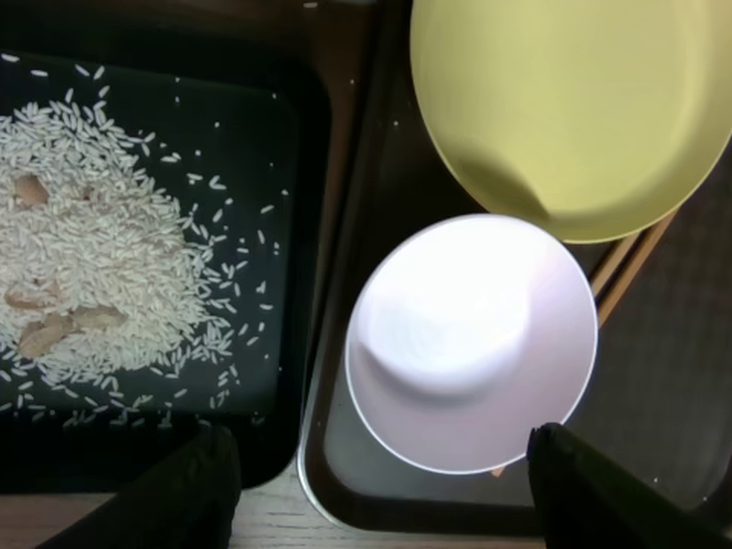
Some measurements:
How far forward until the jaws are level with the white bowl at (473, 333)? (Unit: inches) The white bowl at (473, 333) is 6.1 inches ahead.
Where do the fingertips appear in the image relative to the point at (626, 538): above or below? In the image, the fingertips are above the point at (626, 538).
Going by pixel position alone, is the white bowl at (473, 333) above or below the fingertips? The white bowl at (473, 333) appears above the fingertips in the picture.
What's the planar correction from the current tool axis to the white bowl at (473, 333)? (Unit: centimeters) Go 5.0 centimeters right and 7.3 centimeters down.
